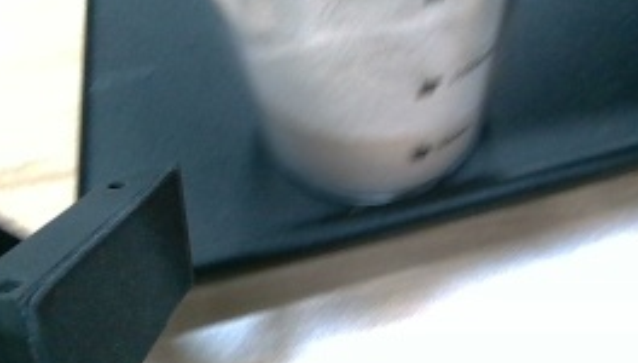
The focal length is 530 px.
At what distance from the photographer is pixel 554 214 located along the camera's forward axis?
0.130 metres

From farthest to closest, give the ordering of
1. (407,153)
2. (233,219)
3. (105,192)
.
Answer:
(233,219)
(407,153)
(105,192)

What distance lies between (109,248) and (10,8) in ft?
0.522

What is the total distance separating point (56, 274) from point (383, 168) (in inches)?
2.92

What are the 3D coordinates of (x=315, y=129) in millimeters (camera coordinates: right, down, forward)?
(0, -11, 115)

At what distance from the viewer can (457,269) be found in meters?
0.128

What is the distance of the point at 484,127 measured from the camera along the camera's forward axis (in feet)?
0.448

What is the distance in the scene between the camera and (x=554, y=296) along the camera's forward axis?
12.1 centimetres

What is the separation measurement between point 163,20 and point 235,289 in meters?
0.095

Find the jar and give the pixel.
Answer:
(380, 64)

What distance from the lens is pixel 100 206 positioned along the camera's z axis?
0.075 meters

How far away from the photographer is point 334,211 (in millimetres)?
135

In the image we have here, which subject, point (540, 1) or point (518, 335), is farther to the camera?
point (540, 1)

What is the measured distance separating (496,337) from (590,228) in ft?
0.125

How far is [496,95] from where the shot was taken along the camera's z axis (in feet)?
0.462

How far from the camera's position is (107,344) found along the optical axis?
7.1 cm

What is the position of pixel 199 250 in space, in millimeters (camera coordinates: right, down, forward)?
(-29, 17, 137)

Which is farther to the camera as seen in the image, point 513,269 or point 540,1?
point 540,1
